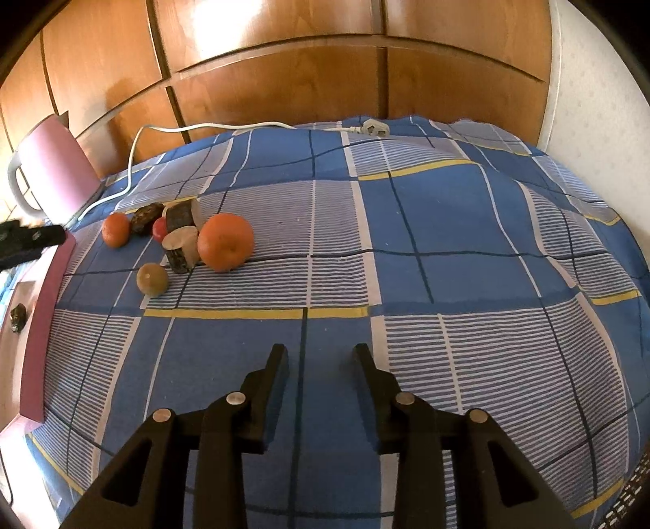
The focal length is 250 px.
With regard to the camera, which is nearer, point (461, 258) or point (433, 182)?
point (461, 258)

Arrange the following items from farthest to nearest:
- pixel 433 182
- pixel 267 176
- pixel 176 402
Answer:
pixel 267 176 → pixel 433 182 → pixel 176 402

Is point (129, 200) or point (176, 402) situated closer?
point (176, 402)

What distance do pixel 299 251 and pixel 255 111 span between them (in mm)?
354

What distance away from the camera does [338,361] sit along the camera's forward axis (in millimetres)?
123

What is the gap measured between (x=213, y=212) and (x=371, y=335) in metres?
0.190

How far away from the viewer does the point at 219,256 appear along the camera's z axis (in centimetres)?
15.4

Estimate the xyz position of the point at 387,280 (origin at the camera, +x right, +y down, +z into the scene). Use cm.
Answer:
(4.2, -0.2, 15.2)

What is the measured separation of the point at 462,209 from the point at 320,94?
12.74 inches

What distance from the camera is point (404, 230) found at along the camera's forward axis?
0.592ft

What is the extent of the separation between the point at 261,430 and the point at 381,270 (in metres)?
0.121

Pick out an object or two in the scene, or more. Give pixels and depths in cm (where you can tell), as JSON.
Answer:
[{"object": "plug", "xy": [375, 128], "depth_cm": 27.7}, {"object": "dark fruit", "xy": [18, 315]}, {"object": "yellowish fruit", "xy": [152, 278], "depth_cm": 15.1}]

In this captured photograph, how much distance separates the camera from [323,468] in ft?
0.290

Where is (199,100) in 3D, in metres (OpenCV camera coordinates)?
(-0.222, -0.338, 0.328)

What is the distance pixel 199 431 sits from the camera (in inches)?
2.48

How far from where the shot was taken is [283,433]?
0.101m

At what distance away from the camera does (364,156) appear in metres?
0.236

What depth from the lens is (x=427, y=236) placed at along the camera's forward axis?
17.5 cm
